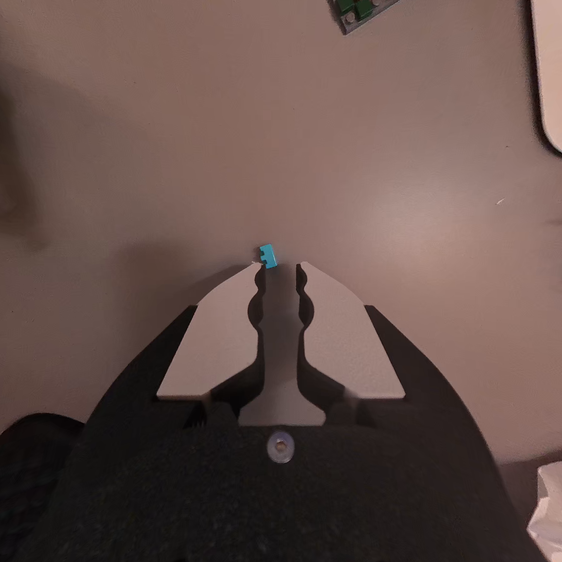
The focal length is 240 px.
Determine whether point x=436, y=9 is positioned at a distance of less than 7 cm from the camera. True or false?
false
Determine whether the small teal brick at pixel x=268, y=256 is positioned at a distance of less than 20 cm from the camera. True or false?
true
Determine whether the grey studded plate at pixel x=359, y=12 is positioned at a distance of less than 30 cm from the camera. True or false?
true
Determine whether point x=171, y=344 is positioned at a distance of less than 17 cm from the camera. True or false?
true
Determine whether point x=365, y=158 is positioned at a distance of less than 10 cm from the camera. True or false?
false
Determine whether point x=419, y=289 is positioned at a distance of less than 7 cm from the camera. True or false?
false
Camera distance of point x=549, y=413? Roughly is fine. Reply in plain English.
The distance from the camera to point x=549, y=413 is 17 cm.
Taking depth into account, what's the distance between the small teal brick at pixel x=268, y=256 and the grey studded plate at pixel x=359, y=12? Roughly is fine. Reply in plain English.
The 3D distance between the small teal brick at pixel x=268, y=256 and the grey studded plate at pixel x=359, y=12 comes to 15 cm.
